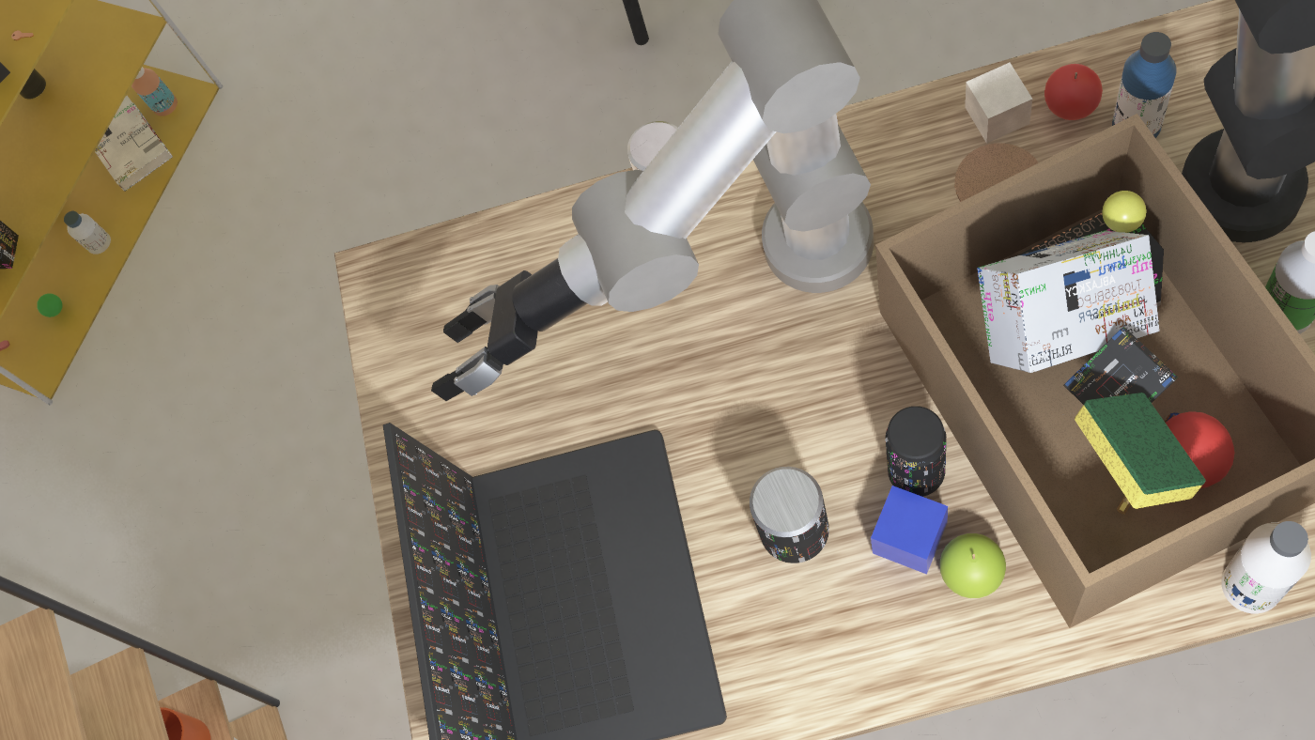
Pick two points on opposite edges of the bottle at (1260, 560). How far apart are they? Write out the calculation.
Physical size ≈ 5.7 cm
Opposite edges: (1242, 544), (1291, 587)
Apparent size = √((1291 - 1242)² + (587 - 544)²) = 65 px
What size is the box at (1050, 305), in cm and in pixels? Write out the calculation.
Physical size ≈ 17.4 cm
Opposite edges: (985, 325), (1152, 276)
Apparent size = √((1152 - 985)² + (325 - 276)²) = 174 px
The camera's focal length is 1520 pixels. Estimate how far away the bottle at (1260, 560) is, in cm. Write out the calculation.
Distance from the camera = focal length × physical size / apparent size = 1520 × 5.7 / 65 = 133.3 cm
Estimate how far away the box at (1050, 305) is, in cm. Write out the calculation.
Distance from the camera = focal length × physical size / apparent size = 1520 × 17.4 / 174 = 152.0 cm
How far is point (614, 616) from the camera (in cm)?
160.5
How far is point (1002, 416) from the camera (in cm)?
162.8
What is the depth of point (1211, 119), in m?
1.721
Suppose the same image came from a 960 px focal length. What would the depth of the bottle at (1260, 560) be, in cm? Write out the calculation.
Distance from the camera = focal length × physical size / apparent size = 960 × 5.7 / 65 = 84.2 cm
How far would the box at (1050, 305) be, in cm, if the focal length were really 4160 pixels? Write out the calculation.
Distance from the camera = focal length × physical size / apparent size = 4160 × 17.4 / 174 = 416.0 cm
